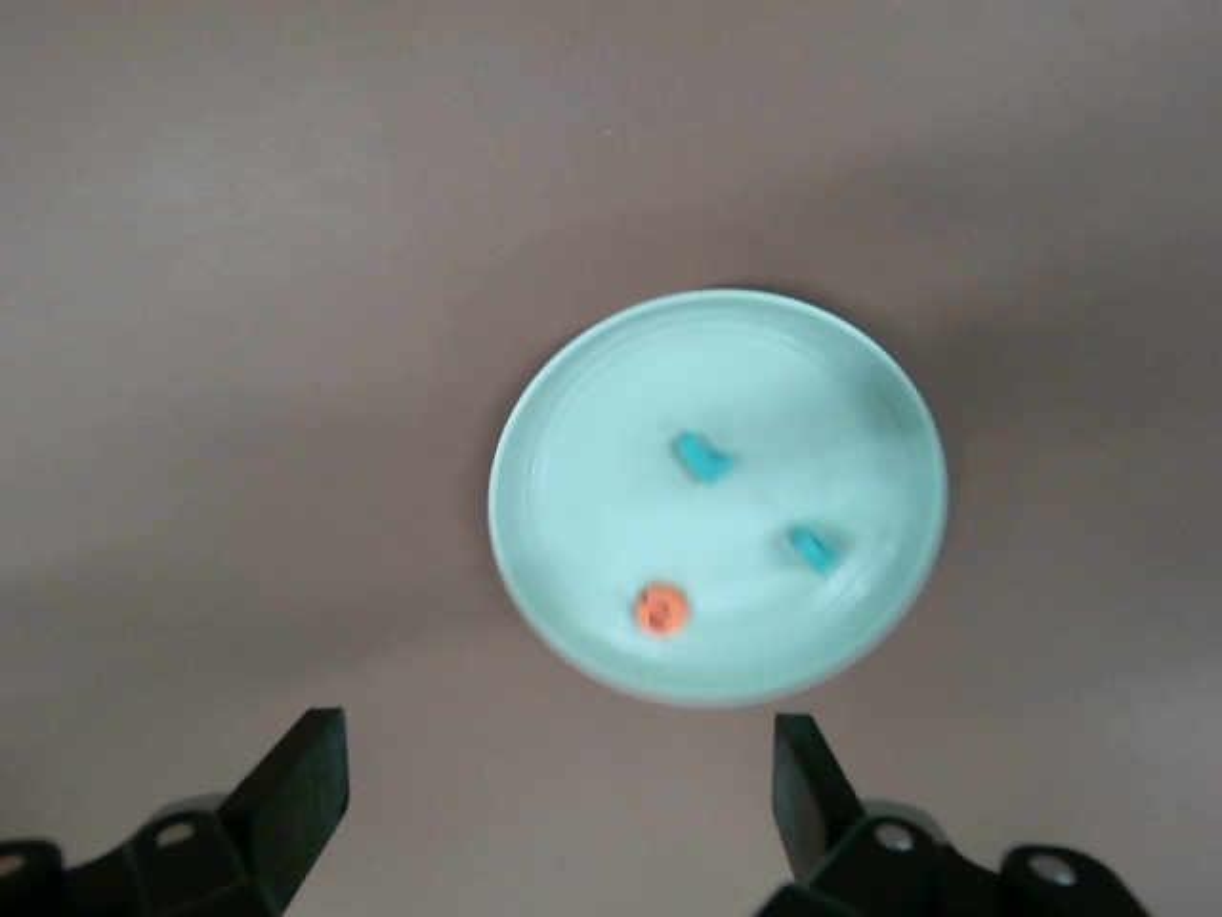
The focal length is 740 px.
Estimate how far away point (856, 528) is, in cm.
34.5
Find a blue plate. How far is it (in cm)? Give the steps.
Pixel: (722, 447)
Edge pixels: (489, 497), (946, 497)
Span in pixels = 946 - 489 = 457 px
Actual span ~ 19.8 cm
Depth = focal length * actual span / span in pixels = 740 * 19.8 / 457 = 32.1 cm
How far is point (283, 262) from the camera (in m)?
0.312
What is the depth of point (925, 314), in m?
0.312
